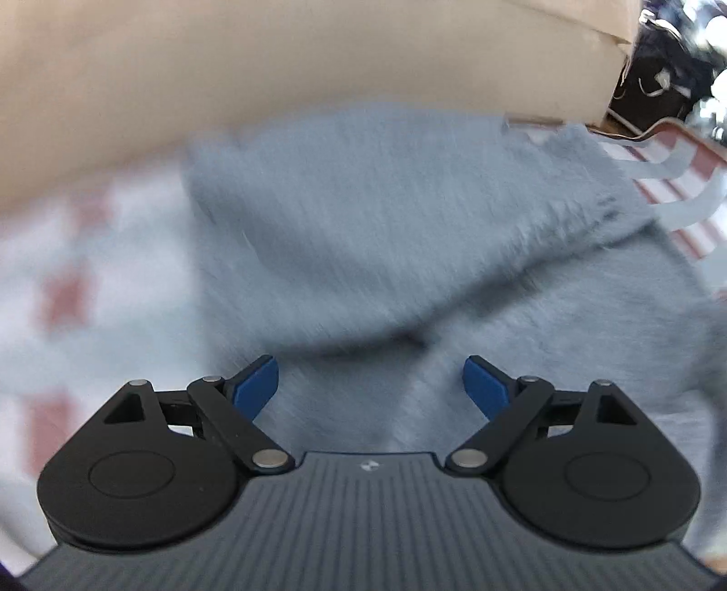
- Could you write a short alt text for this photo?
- A black gripper with blue fingertips reaches toward a piece of soft grey fabric lying on a patterned surface.
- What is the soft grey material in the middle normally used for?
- It looks like a knitted garment or blanket, which would normally be used to keep someone warm.
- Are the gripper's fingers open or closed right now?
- The gripper is open, with a wide gap between its two fingers.
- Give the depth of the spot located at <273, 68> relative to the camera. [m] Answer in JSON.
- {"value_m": 0.323}
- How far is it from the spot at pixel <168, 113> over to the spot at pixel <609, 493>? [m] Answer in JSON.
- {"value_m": 0.475}
